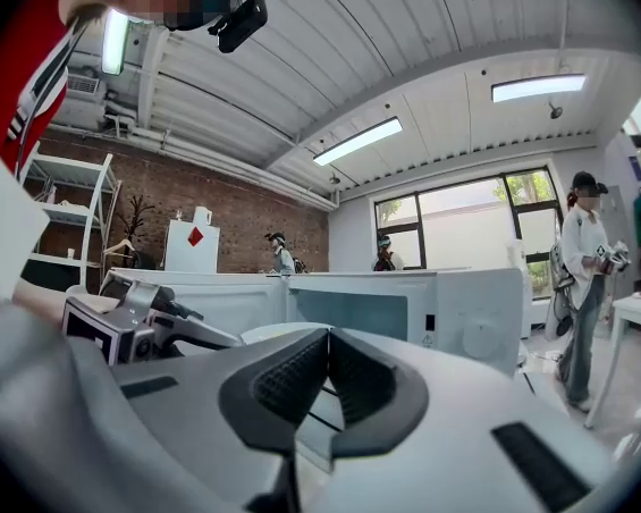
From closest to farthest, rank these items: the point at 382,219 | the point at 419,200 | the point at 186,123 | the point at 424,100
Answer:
the point at 424,100, the point at 186,123, the point at 419,200, the point at 382,219

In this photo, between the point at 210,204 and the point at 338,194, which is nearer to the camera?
the point at 210,204

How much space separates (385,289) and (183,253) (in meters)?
1.711

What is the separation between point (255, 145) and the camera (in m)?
1.979

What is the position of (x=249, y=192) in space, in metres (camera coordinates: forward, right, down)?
(2.385, -1.091, -0.958)

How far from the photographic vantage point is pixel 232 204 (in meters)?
2.191

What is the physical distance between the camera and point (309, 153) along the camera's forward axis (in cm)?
216.1

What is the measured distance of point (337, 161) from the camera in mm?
2340

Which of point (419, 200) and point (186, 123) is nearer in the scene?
point (186, 123)

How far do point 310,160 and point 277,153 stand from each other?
0.500m

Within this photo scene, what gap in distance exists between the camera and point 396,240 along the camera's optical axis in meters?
2.828

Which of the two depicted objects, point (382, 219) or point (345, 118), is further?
point (382, 219)

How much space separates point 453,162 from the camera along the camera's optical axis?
1.937 meters

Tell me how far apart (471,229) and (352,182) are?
217.0cm

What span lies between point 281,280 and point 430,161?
2.955 m

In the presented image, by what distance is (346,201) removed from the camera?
3.376m

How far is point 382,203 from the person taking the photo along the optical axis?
3035mm

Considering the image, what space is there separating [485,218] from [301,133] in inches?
112.72

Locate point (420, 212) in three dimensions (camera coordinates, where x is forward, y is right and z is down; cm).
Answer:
(256.1, 168.4, -72.4)

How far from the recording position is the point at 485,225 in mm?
1898

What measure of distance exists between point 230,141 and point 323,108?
4.261 ft

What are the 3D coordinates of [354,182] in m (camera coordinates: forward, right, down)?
(2.945, 0.626, -1.374)

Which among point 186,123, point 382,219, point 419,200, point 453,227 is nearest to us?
point 186,123
